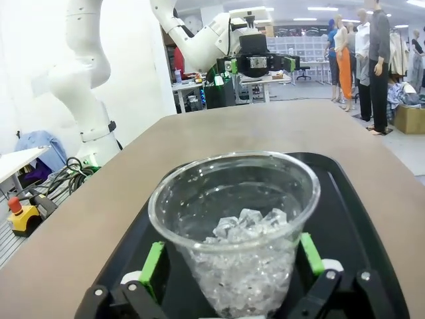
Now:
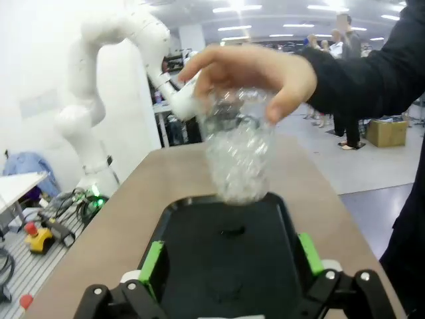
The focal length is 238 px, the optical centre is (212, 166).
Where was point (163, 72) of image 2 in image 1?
[174, 17]
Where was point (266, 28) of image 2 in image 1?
[290, 11]
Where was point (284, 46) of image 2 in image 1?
[308, 32]
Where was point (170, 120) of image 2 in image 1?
[191, 100]
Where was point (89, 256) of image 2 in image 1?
[60, 238]
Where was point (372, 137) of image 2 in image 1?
[399, 123]
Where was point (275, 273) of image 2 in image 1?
hidden
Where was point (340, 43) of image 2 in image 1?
[368, 23]
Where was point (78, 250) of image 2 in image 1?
[49, 230]
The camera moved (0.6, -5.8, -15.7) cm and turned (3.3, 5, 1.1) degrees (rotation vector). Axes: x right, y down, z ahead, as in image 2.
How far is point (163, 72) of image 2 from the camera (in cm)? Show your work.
Match in image 1: (174, 17)
Lens distortion: too large to triangulate
Depth: about 68.8 cm
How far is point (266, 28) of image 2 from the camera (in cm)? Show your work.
Match in image 1: (290, 11)
Lens distortion: too large to triangulate
Depth: about 498.8 cm
